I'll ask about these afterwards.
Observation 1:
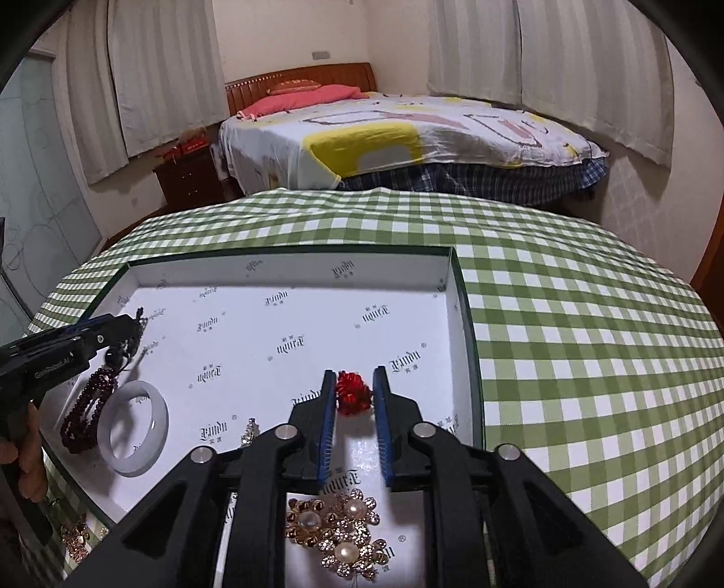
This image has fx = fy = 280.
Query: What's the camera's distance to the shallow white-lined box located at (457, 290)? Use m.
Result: 0.156 m.
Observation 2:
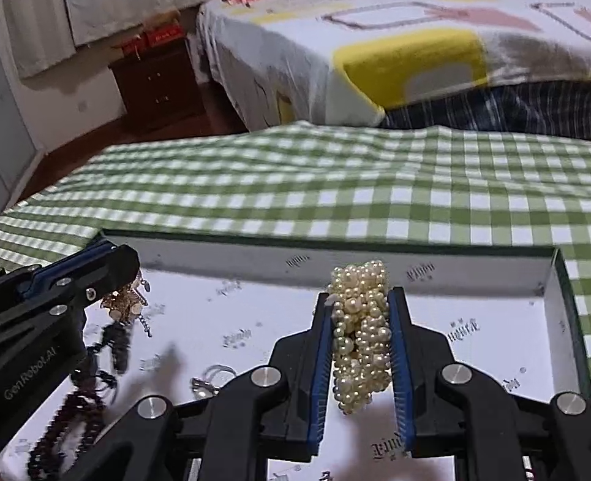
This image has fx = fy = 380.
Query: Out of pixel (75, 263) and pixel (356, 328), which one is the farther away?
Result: Pixel (75, 263).
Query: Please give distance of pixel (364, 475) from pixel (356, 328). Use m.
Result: 0.087 m.
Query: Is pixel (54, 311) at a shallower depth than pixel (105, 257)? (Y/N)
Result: Y.
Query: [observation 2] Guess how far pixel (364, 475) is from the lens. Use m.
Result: 0.145 m.
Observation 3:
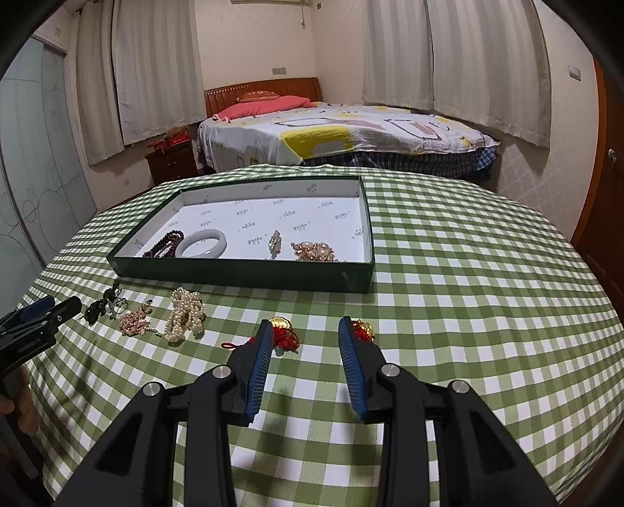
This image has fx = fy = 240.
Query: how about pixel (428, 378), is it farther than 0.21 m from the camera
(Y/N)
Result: N.
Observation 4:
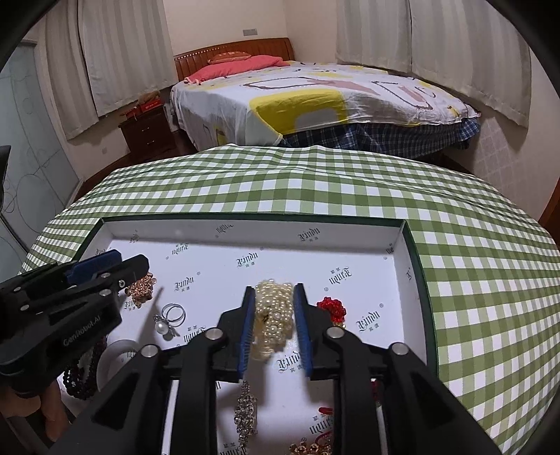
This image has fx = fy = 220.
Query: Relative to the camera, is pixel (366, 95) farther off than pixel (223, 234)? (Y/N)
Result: Y.
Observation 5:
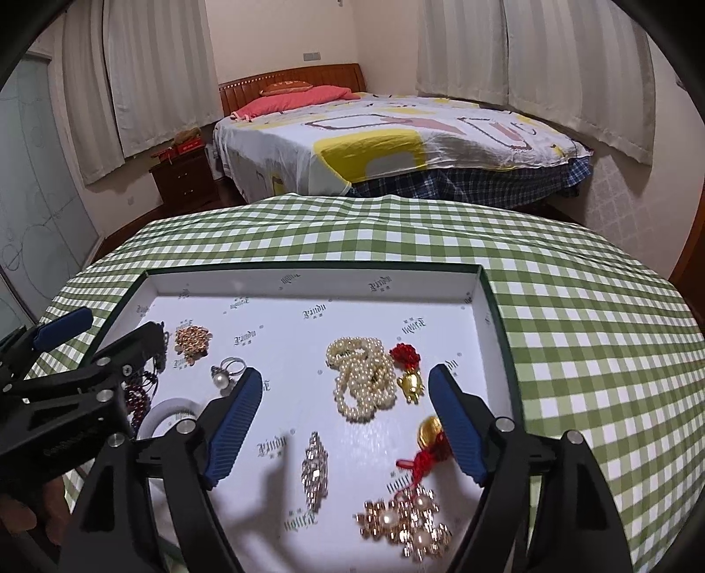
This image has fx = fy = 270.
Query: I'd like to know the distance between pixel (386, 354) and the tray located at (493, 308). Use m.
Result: 0.079 m.
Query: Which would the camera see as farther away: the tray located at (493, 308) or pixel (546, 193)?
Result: Pixel (546, 193).
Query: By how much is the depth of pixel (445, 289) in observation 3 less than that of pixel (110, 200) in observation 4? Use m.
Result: 0.100 m.
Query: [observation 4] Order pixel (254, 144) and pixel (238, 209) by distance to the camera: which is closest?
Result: Pixel (238, 209).
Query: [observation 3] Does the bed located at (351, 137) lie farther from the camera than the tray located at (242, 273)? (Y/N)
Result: Y.
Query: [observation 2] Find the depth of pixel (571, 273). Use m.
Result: 0.189 m.
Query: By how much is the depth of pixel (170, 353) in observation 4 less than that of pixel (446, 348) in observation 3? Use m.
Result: 0.089 m.
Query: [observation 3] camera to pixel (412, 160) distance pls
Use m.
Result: 0.784 m.
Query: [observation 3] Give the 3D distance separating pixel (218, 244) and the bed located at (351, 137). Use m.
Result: 0.561 m.
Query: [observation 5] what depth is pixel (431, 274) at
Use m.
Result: 0.195 m.
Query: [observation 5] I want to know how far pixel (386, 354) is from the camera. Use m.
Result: 0.179 m.
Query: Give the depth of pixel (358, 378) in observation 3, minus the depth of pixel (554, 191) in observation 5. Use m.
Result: -0.723 m.
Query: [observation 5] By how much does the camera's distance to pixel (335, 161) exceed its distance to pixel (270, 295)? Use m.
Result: 0.168 m.
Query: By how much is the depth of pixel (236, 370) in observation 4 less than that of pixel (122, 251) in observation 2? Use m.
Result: 0.110 m.
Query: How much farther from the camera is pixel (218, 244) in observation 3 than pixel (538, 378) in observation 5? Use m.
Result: 0.126 m.
